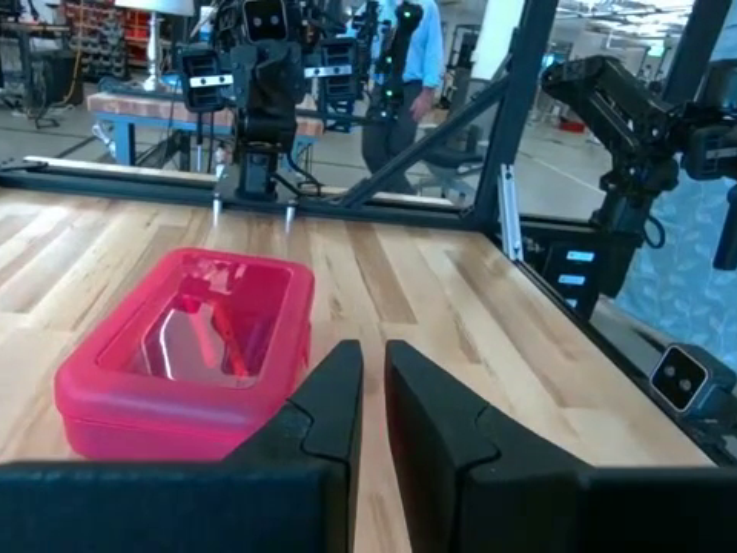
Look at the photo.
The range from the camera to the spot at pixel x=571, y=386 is 0.441 metres.
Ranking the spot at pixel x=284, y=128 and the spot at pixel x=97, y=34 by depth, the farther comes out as the spot at pixel x=97, y=34.
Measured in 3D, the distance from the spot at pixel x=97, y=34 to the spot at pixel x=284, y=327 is 5.021 metres.
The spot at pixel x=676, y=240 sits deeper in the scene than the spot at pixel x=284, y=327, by 2.374 metres.
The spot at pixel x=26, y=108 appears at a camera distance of 4.116 metres.
